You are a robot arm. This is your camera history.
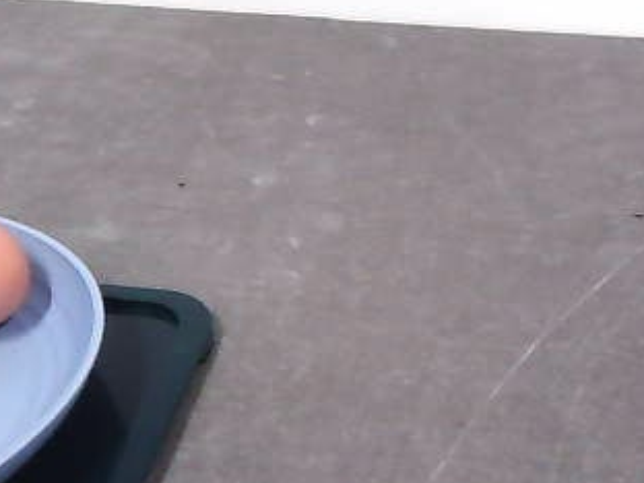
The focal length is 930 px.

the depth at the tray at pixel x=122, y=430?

The depth is 30.5 centimeters.

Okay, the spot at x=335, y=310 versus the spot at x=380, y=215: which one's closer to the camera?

Pretty sure it's the spot at x=335, y=310.

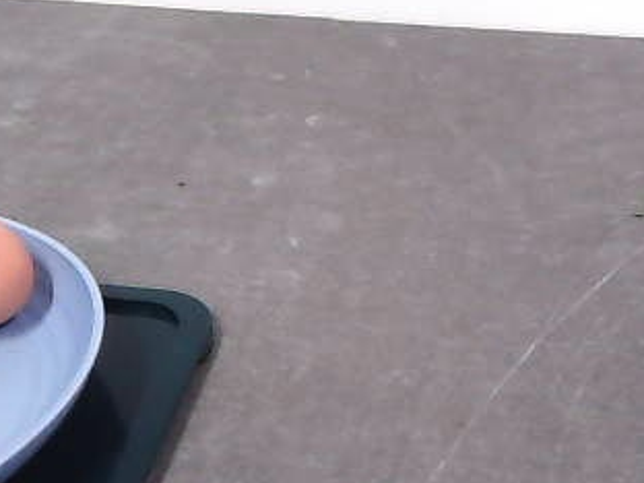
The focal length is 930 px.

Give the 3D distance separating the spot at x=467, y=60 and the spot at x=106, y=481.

The distance is about 44.0 centimeters.

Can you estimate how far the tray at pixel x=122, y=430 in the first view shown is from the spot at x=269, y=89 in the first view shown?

I get 32.0 centimeters.

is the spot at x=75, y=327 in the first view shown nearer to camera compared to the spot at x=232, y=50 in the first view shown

Yes.

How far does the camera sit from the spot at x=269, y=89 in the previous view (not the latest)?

Close to 58.3 centimeters.

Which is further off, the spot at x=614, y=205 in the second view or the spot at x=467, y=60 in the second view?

The spot at x=467, y=60 in the second view lies farther out.

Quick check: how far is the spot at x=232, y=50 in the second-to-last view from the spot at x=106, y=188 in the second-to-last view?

Around 21.3 centimeters, point to point.

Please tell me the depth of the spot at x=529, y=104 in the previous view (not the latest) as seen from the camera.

Around 57.6 centimeters.

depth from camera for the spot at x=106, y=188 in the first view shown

About 46.2 centimeters from the camera.

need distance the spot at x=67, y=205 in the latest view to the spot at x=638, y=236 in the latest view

~26.9 centimeters

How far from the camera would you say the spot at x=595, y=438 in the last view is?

It's 31.1 centimeters away.

